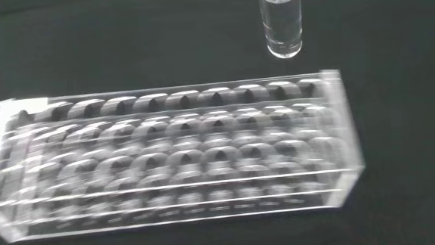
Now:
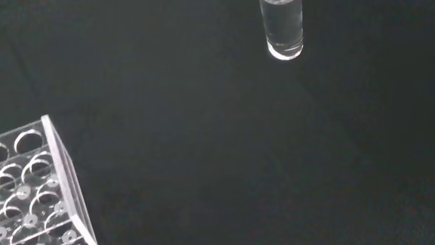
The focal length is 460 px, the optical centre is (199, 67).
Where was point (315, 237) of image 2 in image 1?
out of view
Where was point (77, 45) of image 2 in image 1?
[322, 17]
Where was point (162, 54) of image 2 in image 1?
[409, 44]
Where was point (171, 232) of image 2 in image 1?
[410, 217]
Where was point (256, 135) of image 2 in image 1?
out of view
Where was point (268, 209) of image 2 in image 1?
out of view
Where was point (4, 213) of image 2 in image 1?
[249, 148]
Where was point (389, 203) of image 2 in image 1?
out of view
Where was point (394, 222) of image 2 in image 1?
out of view
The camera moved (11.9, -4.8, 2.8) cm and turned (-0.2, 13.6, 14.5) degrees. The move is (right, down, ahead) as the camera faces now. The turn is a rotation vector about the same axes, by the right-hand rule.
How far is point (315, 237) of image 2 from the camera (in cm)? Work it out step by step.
In image 1: out of view, so can't triangulate
Depth by eye ≈ 35.8 cm
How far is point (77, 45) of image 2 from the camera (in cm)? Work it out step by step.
In image 1: (322, 17)
Lens distortion: small
Corrected for the turn = (322, 17) rotated by (0.2, -13.6, -14.5) degrees = (195, 2)
Shift in x = 195 - 77 = 118 px
Pixels from centre = 195 - 199 = -4 px
Depth = (focal length * move right - pixels from centre * move ahead) / shift = (460 * 11.9 - (-4) * 2.8) / 118 = (5474 - (-11.2)) / 118 = 5485.2 / 118 = 46.5 cm
